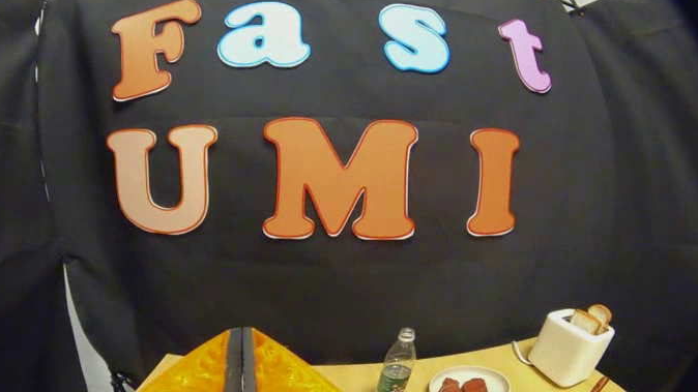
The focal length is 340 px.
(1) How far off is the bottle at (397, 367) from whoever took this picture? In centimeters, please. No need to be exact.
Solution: 55
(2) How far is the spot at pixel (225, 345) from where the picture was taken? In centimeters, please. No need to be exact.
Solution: 12
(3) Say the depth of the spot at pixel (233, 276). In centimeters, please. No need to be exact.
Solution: 76
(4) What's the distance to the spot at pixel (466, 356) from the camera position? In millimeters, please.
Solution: 771
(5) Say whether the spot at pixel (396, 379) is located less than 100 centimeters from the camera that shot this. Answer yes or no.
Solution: yes
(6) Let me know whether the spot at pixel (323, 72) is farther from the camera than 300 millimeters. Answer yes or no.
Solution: yes
